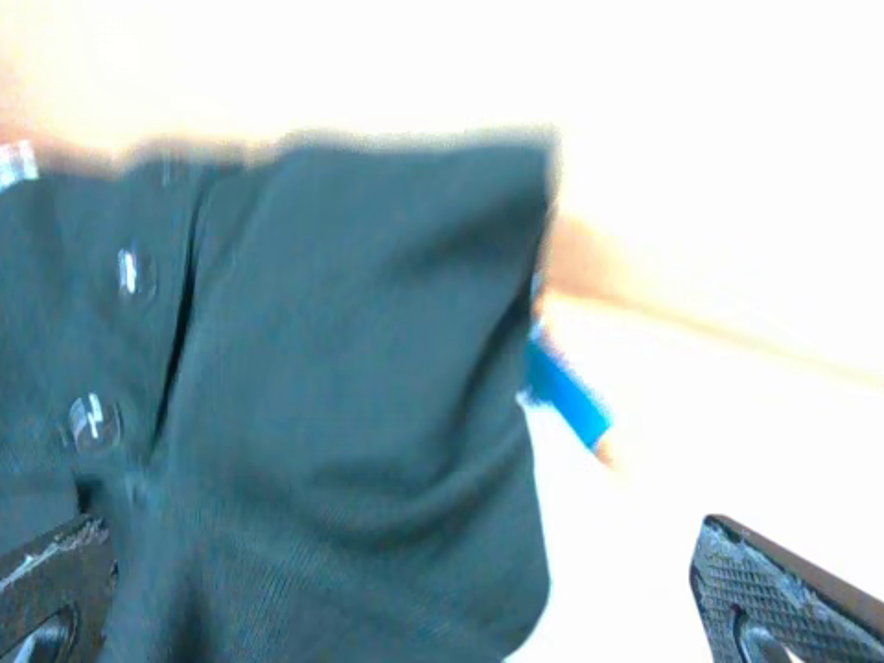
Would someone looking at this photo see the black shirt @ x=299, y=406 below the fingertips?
no
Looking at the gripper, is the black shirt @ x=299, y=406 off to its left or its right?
left
